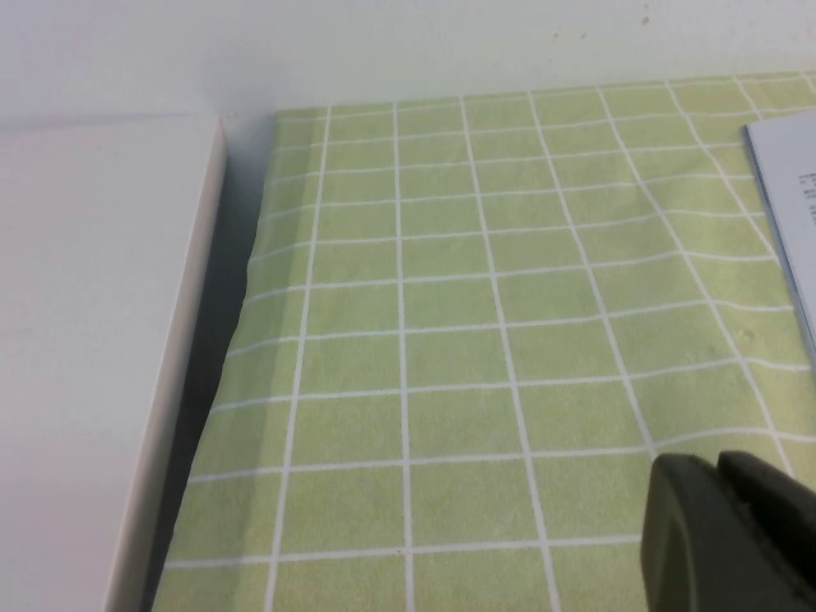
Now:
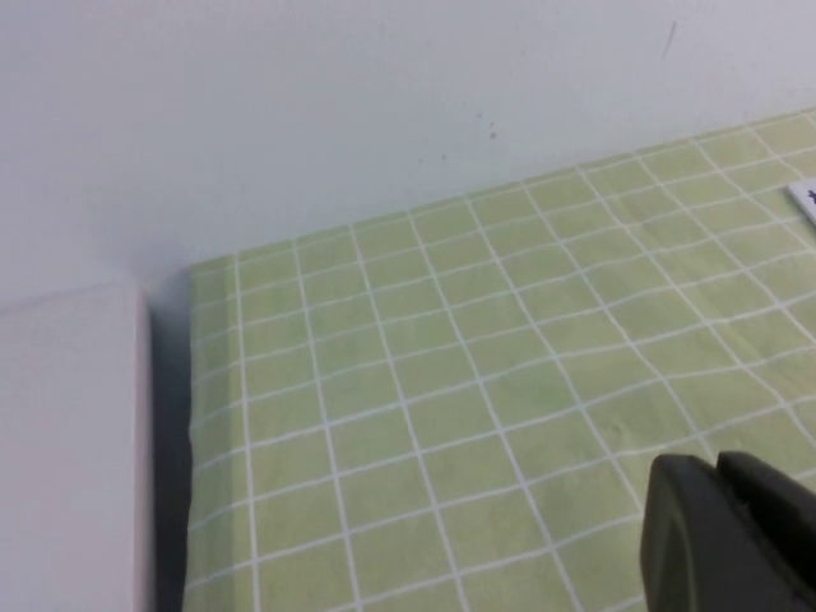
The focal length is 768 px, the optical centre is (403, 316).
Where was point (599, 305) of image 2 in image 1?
[741, 212]
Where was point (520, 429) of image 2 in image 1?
[629, 320]
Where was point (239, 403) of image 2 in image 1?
[306, 244]
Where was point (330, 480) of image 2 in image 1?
[396, 334]
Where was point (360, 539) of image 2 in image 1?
[419, 399]
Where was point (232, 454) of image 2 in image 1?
[289, 291]
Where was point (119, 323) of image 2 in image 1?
[193, 152]
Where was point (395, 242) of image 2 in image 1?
[509, 120]
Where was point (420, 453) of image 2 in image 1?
[504, 326]
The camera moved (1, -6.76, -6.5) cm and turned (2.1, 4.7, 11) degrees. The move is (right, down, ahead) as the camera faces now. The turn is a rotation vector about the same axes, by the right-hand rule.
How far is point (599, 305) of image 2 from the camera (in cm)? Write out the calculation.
In image 1: (741, 212)
Lens distortion: small
Without the rotation = (741, 212) rotated by (-2.1, -4.7, -11) degrees = (645, 189)
Parallax in y = 189 − 305 = -116 px
Pixels from centre = 189 − 316 = -127 px
Depth = (focal length × move down − pixels from centre × move ahead) / parallax = (768 × (-6.76) − (-127) × (-6.5)) / (-116) = (-5191.68 − 825.5) / (-116) = -6017.18 / (-116) = 51.9 cm
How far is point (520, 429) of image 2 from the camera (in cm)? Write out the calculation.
In image 1: (629, 320)
Lens distortion: small
Without the rotation = (629, 320) rotated by (-2.1, -4.7, -11) degrees = (562, 311)
Parallax in y = 311 − 429 = -118 px
Pixels from centre = 311 − 316 = -5 px
Depth = (focal length × move down − pixels from centre × move ahead) / parallax = (768 × (-6.76) − (-5) × (-6.5)) / (-118) = (-5191.68 − 32.5) / (-118) = -5224.18 / (-118) = 44.3 cm
